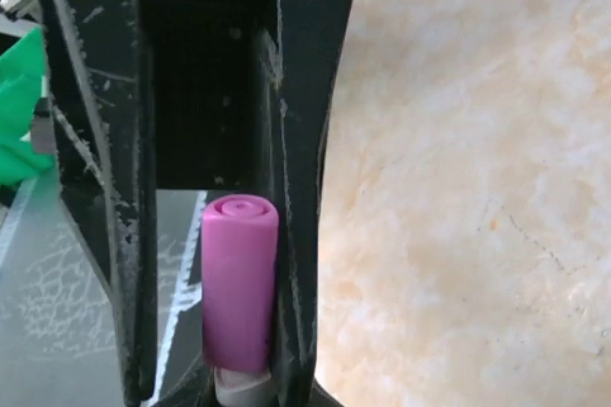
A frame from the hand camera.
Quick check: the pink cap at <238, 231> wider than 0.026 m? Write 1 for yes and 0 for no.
0

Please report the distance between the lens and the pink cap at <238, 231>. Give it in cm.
Around 9.2 cm.

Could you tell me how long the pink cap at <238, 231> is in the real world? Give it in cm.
Around 3.2 cm.

